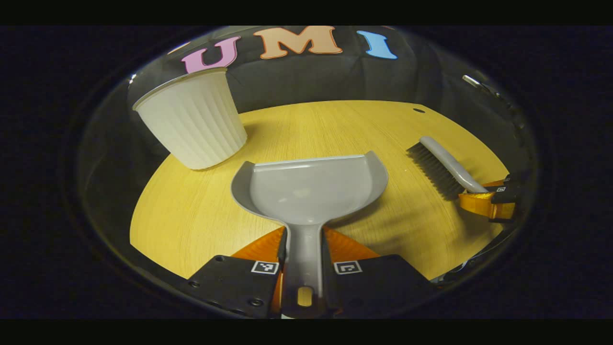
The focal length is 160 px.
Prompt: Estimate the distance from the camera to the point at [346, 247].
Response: Around 9 centimeters.

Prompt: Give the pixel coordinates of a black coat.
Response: I don't see a black coat.

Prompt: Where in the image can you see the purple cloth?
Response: I can't find the purple cloth in this picture.

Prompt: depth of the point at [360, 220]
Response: 15 centimeters, roughly.

